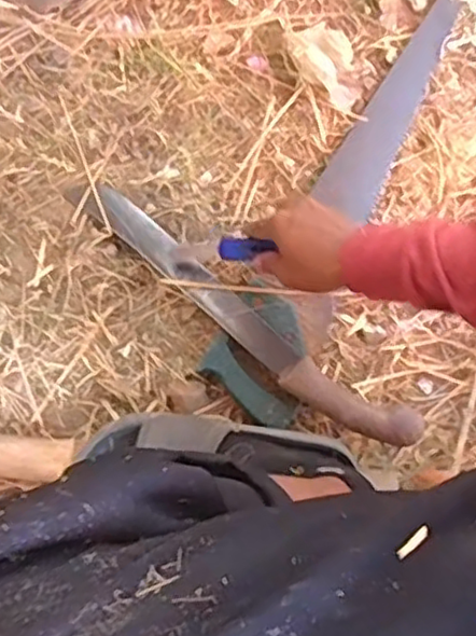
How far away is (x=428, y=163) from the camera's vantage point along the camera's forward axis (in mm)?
743

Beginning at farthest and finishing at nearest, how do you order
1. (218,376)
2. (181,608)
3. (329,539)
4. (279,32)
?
(279,32)
(218,376)
(329,539)
(181,608)

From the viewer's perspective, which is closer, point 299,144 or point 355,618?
point 355,618

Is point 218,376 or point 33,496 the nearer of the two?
point 33,496

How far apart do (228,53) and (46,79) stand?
0.668 ft

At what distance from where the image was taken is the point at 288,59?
0.745 meters

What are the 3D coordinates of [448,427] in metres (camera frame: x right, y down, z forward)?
(0.210, 0.109, 0.722)

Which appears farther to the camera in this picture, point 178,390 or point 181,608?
point 178,390

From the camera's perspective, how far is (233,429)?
0.643m

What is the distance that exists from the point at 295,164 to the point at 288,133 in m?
0.035

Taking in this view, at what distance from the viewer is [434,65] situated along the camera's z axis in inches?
29.62

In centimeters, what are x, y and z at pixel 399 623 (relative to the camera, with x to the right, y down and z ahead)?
(6.0, 11.4, 27.5)

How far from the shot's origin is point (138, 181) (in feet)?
2.404

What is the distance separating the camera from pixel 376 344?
72.8cm

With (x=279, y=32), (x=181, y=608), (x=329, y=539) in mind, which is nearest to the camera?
(x=181, y=608)

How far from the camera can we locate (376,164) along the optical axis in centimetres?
74.4

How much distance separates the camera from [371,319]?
28.76 inches

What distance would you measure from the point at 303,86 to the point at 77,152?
9.63 inches

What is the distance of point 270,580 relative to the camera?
0.267 m

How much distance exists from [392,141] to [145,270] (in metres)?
0.289

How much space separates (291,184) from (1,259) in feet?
1.001

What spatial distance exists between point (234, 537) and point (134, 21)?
64.1cm

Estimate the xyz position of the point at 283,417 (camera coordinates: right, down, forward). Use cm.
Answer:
(4.3, 9.5, 68.7)
